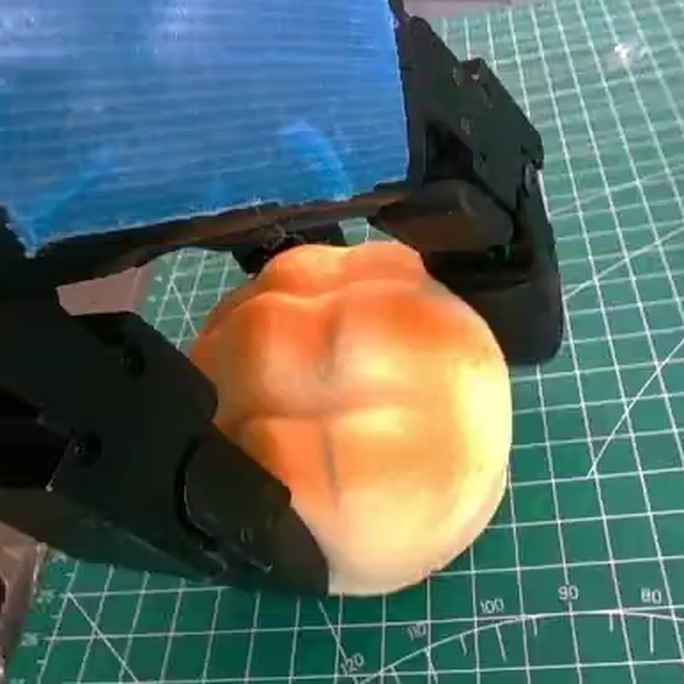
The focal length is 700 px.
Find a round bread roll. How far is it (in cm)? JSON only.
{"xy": [358, 408], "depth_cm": 9.2}
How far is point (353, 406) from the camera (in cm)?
9.2
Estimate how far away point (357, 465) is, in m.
0.091
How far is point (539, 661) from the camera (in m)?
0.150
